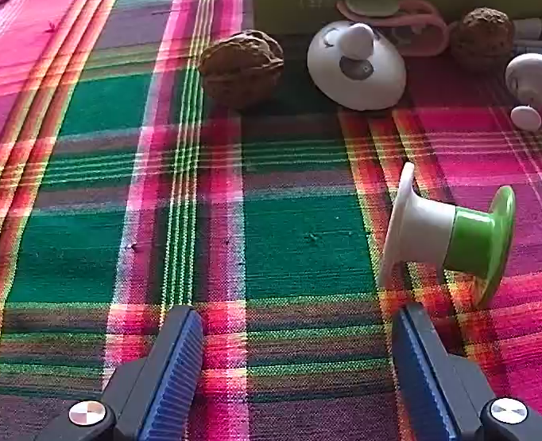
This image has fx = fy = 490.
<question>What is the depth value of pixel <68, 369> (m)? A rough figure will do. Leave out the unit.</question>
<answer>0.12</answer>
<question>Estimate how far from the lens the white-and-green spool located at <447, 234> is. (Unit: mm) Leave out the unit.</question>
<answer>113</answer>
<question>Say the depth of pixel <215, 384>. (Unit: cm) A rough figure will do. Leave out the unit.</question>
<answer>12</answer>
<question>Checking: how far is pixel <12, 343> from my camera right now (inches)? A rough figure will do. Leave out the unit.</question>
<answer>5</answer>
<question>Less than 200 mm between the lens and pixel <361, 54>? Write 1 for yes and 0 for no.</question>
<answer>1</answer>
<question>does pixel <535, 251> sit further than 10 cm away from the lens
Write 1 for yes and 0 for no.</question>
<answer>1</answer>
